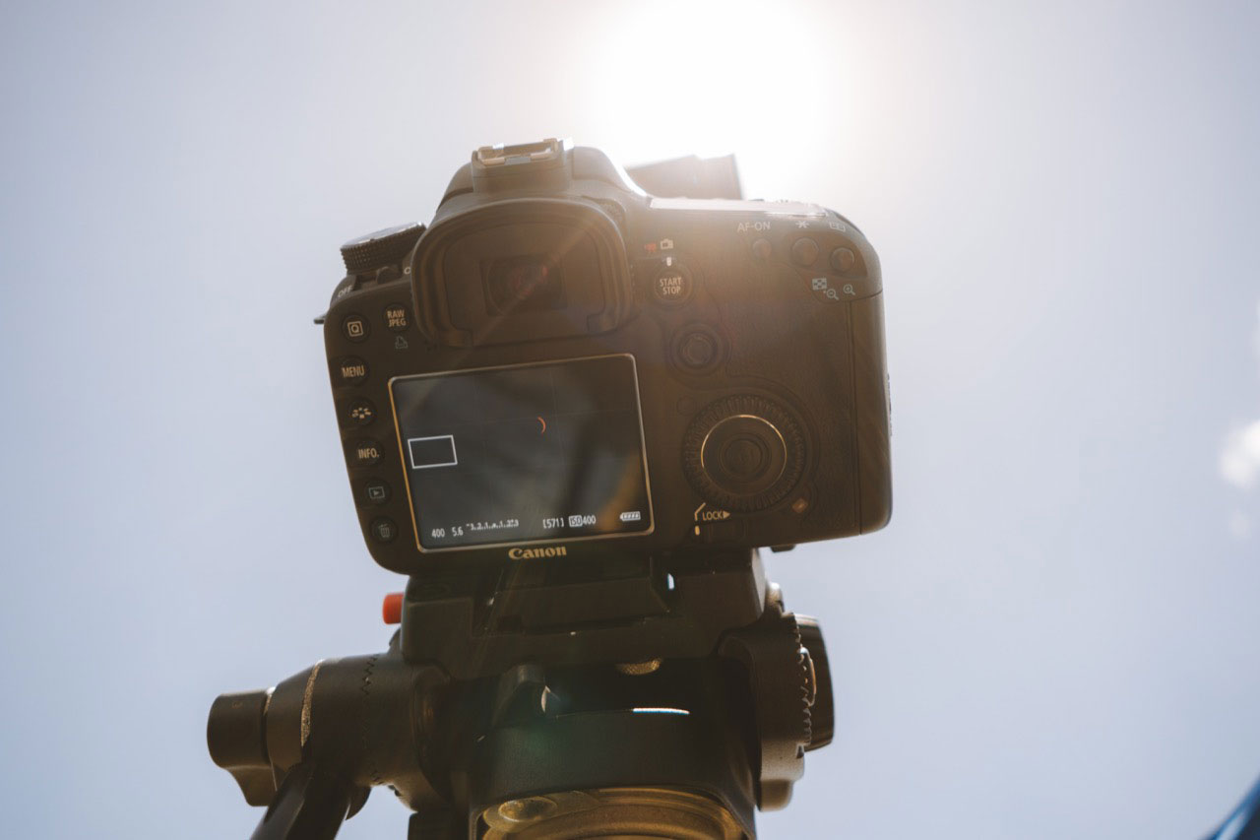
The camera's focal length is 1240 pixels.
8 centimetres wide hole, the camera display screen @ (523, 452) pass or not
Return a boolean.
true
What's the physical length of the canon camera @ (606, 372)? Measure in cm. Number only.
14.6
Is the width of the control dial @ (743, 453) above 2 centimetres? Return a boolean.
true
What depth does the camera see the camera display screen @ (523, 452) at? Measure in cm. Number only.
32.5
